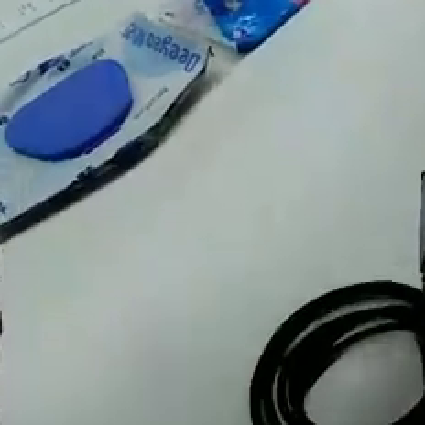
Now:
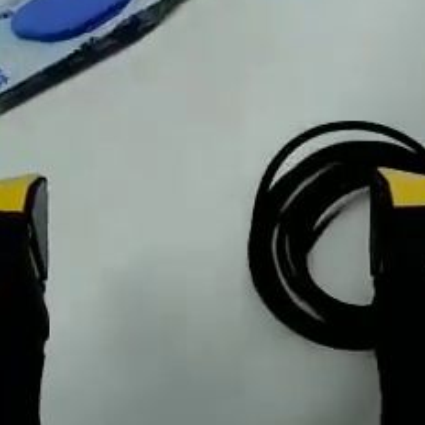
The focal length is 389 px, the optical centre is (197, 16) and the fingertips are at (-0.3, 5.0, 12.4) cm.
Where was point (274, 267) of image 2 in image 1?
[274, 410]
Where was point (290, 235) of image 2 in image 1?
[290, 380]
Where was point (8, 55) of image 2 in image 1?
[4, 176]
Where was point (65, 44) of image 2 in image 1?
[62, 168]
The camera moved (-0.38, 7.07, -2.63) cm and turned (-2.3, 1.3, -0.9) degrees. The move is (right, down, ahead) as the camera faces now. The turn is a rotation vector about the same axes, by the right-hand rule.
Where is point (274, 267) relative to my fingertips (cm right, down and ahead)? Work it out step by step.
Same point in image 1: (274, 410)
Lens distortion: too large to triangulate
Depth by eye ≈ 14.0 cm
Right of the camera ≈ 3.3 cm
Down from the camera ≈ 10.9 cm
Offset = (right, down, depth) - fingertips = (3.3, 10.9, 14.0) - (-0.3, 5.0, 12.4) = (3.6, 5.9, 1.6) cm
Between the fingers? no
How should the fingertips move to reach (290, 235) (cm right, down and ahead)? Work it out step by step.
Same point in image 1: (290, 380)
Lens distortion: too large to triangulate
Depth by eye ≈ 15.1 cm
Right of the camera ≈ 4.2 cm
Down from the camera ≈ 9.8 cm
Offset = (right, down, depth) - fingertips = (4.2, 9.8, 15.1) - (-0.3, 5.0, 12.4) = (4.5, 4.8, 2.7) cm
Between the fingers? no
